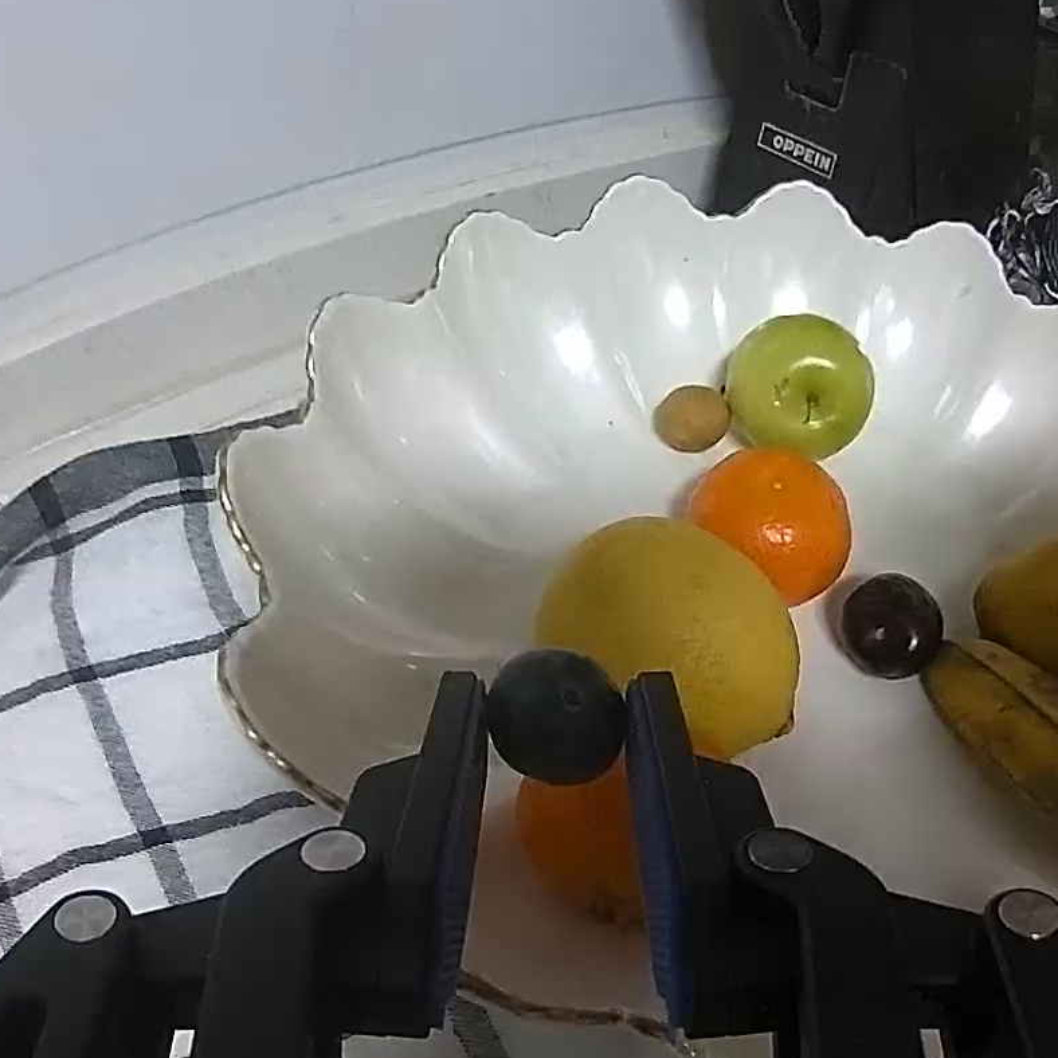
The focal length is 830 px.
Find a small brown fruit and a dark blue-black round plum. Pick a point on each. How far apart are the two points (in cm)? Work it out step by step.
Small brown fruit: at (690, 419), depth ≈ 26.5 cm
Dark blue-black round plum: at (556, 717), depth ≈ 11.4 cm
Offset across the image ≈ 7.0 cm
Depth offset = 26.5 − 11.4 = 15.1 cm
Straight-line distance = √(offset across the image² + depth offset²) = √(7.0² + 15.1²) = 16.6 cm
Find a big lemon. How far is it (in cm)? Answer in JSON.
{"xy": [669, 634], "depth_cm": 16.6}
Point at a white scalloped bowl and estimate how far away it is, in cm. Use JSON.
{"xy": [428, 434], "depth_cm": 24.5}
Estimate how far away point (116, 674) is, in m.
0.219
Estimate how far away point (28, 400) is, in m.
0.274
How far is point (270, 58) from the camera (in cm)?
26.2
